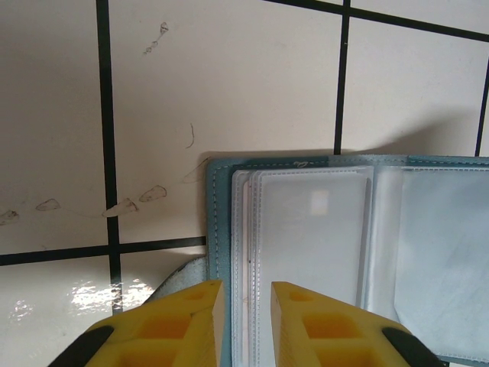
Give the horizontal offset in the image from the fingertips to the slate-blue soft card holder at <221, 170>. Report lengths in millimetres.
Left: 10 millimetres
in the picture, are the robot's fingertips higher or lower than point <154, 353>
Higher
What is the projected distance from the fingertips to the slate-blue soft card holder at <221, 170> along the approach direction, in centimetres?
4.3 centimetres
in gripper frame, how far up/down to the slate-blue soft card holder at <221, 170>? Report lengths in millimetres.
Up: 24 millimetres
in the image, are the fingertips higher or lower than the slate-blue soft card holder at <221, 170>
Lower
